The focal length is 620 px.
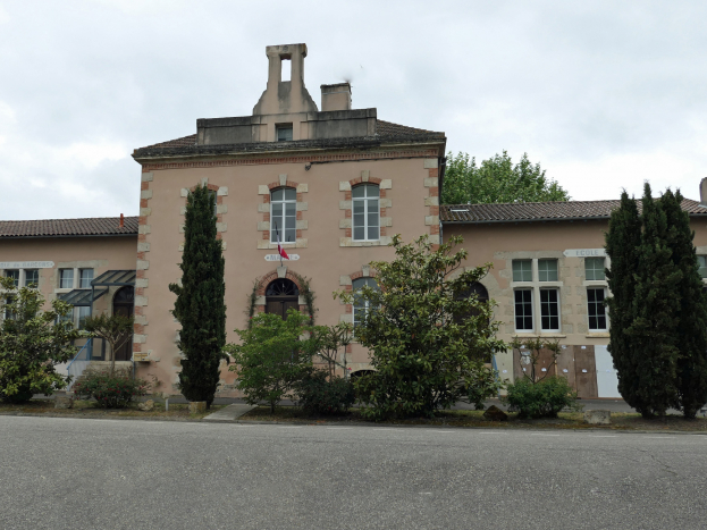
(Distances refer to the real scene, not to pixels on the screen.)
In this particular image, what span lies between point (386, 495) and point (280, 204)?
1427cm

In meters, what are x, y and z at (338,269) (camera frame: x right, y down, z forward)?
(-0.44, 0.14, 18.65)

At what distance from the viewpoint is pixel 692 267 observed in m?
13.1

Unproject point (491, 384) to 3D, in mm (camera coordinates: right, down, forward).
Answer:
(2877, 2480, 13063)

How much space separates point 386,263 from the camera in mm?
13825

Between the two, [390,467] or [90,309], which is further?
[90,309]

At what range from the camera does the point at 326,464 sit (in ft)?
22.9

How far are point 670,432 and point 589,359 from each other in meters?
7.11

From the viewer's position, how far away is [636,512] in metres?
5.58

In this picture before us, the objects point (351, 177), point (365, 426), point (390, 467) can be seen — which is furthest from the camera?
point (351, 177)

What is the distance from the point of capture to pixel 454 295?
13.7 meters

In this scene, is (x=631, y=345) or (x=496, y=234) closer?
(x=631, y=345)

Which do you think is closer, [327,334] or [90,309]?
[327,334]

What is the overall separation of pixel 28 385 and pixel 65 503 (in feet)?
34.7

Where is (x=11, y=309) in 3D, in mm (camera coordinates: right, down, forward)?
(-8520, 1102, 15263)

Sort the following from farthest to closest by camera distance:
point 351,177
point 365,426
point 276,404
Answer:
1. point 351,177
2. point 276,404
3. point 365,426

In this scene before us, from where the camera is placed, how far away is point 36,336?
49.2 ft

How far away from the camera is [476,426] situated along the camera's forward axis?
12584 mm

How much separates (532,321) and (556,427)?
24.3ft

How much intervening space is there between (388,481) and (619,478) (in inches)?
94.2

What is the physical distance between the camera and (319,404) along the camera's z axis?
530 inches

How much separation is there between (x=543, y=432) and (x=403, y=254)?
472cm

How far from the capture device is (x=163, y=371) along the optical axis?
1858 centimetres
